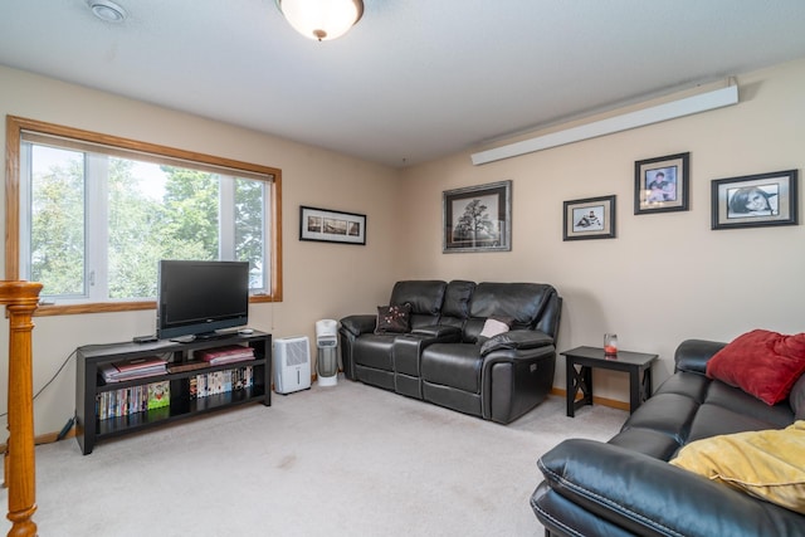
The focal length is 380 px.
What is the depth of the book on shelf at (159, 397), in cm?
296.8
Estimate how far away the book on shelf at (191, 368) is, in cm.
296.5
